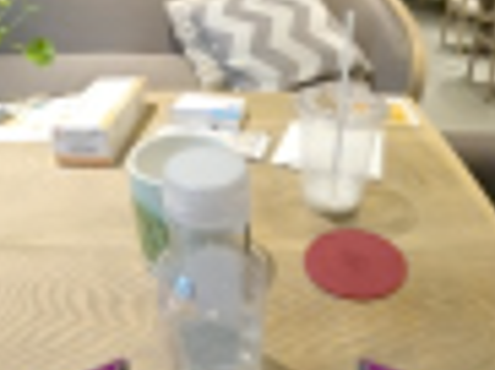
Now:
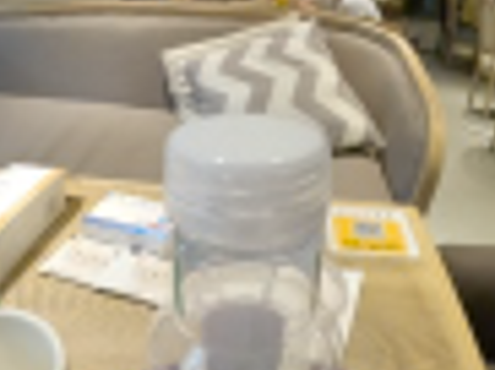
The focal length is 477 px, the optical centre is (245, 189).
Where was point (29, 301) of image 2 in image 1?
[154, 161]
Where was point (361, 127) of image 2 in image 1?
[351, 55]
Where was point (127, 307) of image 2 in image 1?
hidden
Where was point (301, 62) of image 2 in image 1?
[294, 2]
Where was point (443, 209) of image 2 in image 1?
hidden
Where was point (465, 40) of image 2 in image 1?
out of view
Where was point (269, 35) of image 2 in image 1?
out of view
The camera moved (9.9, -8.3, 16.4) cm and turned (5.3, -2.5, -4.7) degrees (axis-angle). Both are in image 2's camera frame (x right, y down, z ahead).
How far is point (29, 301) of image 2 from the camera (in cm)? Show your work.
In image 1: (154, 161)
Lens distortion: too large to triangulate
Depth by eye ≈ 37.9 cm
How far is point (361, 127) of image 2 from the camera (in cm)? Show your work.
In image 1: (351, 55)
Lens distortion: too large to triangulate
Depth by eye ≈ 117.0 cm
